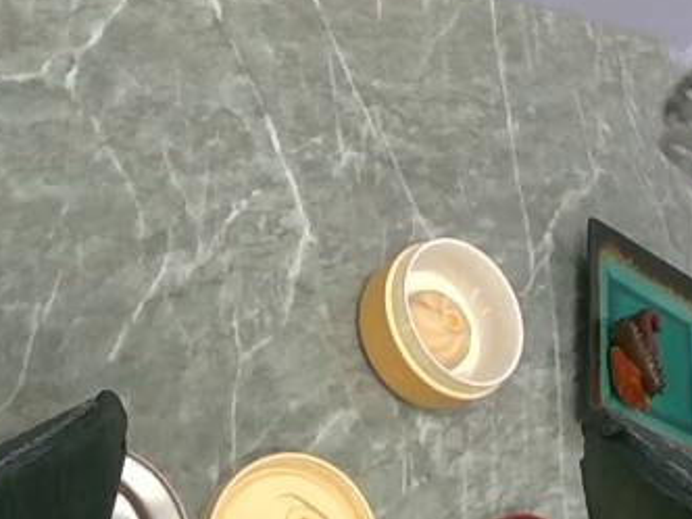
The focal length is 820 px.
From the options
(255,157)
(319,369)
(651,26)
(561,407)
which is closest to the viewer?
(319,369)

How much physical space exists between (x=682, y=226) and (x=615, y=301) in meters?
0.210

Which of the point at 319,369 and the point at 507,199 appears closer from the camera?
the point at 319,369

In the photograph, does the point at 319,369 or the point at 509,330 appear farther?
the point at 509,330

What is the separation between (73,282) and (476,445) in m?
0.307

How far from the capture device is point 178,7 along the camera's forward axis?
0.601 m

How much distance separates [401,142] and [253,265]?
196mm

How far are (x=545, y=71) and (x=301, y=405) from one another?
1.618ft

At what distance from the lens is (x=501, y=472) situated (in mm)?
599

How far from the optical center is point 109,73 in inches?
21.48

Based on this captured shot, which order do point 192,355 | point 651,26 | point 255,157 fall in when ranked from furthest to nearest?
1. point 651,26
2. point 255,157
3. point 192,355

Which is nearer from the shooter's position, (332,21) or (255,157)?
(255,157)

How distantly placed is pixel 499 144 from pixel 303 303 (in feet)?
0.964

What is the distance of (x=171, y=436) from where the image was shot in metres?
0.469

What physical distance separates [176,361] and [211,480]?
7.4 centimetres

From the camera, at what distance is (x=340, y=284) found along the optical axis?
584mm

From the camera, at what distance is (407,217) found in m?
0.650

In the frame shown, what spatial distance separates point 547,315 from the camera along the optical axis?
70.0 cm

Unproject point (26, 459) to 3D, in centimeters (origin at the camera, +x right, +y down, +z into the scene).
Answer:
(-4.4, 2.8, 11.2)

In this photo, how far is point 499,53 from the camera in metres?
0.815

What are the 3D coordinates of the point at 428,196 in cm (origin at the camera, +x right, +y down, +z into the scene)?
(6.8, -5.0, 67.3)

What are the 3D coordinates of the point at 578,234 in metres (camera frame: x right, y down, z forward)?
(0.222, -0.023, 0.773)

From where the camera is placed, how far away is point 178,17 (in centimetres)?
59.9
